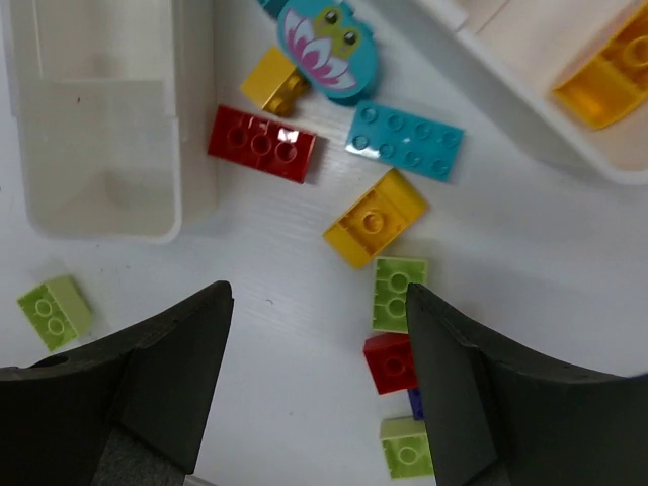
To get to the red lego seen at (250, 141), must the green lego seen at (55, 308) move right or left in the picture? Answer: Right
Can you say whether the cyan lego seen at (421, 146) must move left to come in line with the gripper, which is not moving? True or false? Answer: True
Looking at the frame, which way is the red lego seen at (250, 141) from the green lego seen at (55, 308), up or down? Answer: Up
